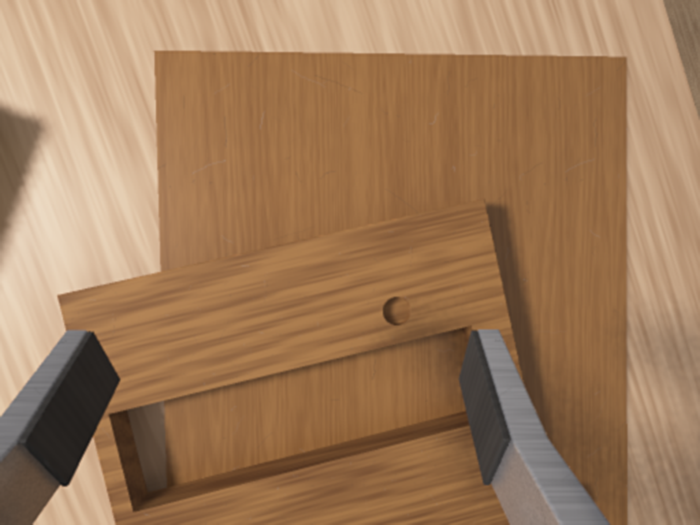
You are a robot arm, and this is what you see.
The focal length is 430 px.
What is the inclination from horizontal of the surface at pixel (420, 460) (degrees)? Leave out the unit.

0

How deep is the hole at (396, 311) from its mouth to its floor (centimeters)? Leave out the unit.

0.5

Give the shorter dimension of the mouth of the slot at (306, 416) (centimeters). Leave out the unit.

4.7

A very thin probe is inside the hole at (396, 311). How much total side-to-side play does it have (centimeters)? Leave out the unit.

1.4

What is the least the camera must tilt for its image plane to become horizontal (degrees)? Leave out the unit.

4

